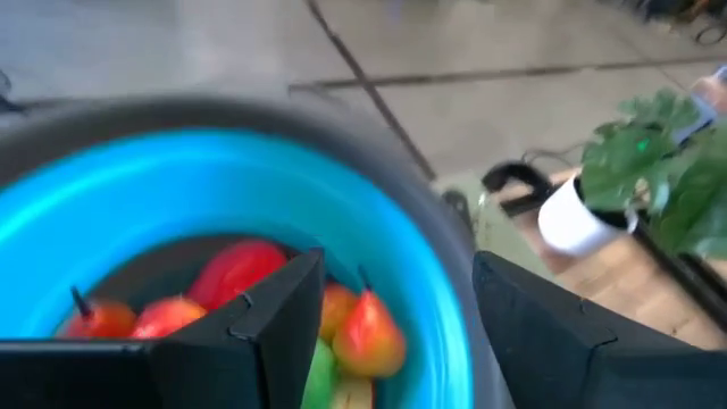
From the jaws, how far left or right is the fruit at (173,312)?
left: 8.6 centimeters
